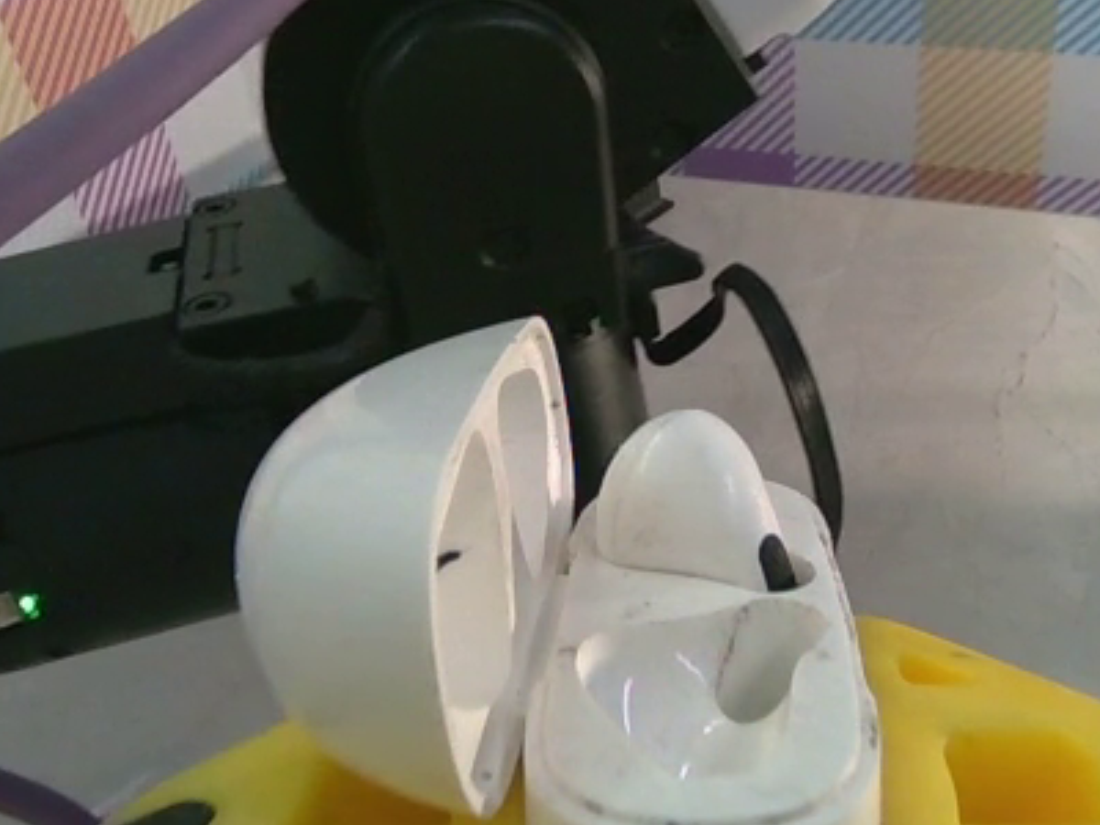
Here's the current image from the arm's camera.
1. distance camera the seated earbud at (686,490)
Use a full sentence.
The camera is separated from the seated earbud at (686,490) by 8 cm.
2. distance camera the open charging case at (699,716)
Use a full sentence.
The camera is separated from the open charging case at (699,716) by 6 cm.
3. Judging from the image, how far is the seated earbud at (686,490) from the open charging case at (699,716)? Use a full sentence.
The vector from the seated earbud at (686,490) to the open charging case at (699,716) has a length of 2 cm.
